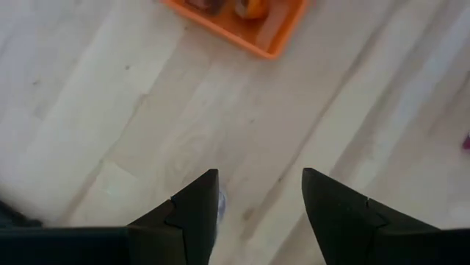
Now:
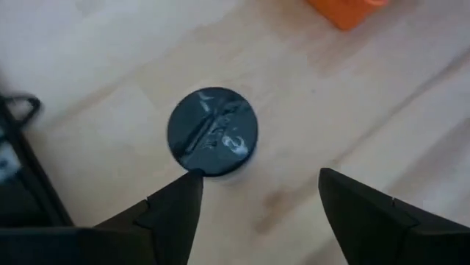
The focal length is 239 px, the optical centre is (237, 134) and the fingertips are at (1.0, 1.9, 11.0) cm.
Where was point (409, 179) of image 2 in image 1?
[341, 168]
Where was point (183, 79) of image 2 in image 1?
[148, 148]
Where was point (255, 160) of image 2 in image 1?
[226, 192]
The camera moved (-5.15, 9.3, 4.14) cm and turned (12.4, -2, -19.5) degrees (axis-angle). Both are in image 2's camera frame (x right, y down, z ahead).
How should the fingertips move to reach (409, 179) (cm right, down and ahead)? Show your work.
Match in image 1: (341, 168)
Lens distortion: small
Without the rotation = (341, 168) rotated by (-12.4, 2, 19.5) degrees = (331, 262)
Shift in y = 262 − 179 = 83 px
Pixels from centre = 262 − 134 = 128 px
Depth = (focal length × move down − pixels from centre × move ahead) ÷ shift = (239 × 9.3 − 128 × 4.14) ÷ 83 = (2222.7 − 529.92) ÷ 83 = 1692.78 ÷ 83 = 20.4 cm
Right of the camera ≈ 14.9 cm
Down from the camera ≈ 3.9 cm
Offset = (right, down, depth) − fingertips = (14.9, 3.9, 20.4) − (1.0, 1.9, 11.0) = (13.9, 2.0, 9.4) cm
Between the fingers? no
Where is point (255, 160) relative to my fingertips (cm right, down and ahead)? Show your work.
Match in image 1: (226, 192)
Lens distortion: small
Without the rotation = (226, 192) rotated by (-12.4, 2, 19.5) degrees = (204, 243)
Shift in y = 243 − 160 = 83 px
Pixels from centre = 243 − 134 = 109 px
Depth = (focal length × move down − pixels from centre × move ahead) ÷ shift = (239 × 9.3 − 109 × 4.14) ÷ 83 = (2222.7 − 451.26) ÷ 83 = 1771.44 ÷ 83 = 21.3 cm
Right of the camera ≈ 1.7 cm
Down from the camera ≈ 2.2 cm
Offset = (right, down, depth) − fingertips = (1.7, 2.2, 21.3) − (1.0, 1.9, 11.0) = (0.7, 0.3, 10.3) cm
Between the fingers? no
